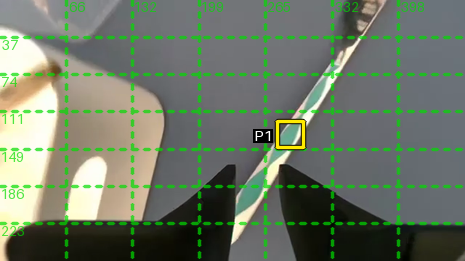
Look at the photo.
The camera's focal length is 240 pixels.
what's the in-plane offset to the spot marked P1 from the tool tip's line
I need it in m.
0.022 m right; 0.009 m up

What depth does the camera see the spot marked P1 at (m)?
0.135 m

